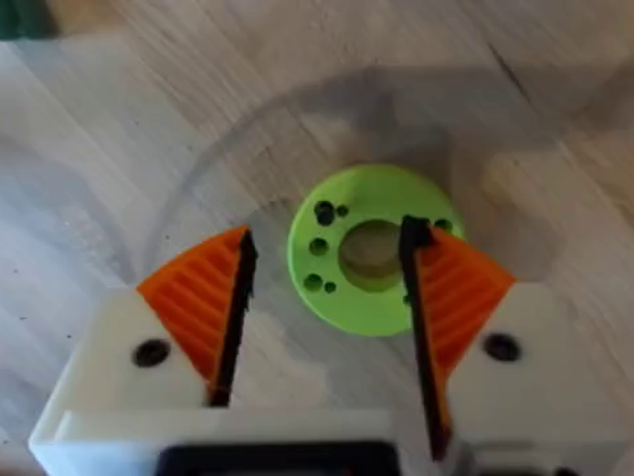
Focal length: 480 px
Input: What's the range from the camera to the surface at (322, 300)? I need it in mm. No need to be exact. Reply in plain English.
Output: 249 mm.
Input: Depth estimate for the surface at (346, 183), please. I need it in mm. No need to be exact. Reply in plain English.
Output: 230 mm or so.
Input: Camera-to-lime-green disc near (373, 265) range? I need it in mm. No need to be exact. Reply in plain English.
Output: That's 256 mm.
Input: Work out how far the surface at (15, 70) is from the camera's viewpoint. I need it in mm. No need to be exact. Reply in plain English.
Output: Approximately 261 mm.
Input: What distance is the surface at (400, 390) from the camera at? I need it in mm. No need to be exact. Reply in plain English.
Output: The camera is 281 mm from the surface at (400, 390).
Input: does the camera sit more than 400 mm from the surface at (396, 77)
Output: No.
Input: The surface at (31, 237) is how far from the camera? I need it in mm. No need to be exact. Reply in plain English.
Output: 278 mm, roughly.
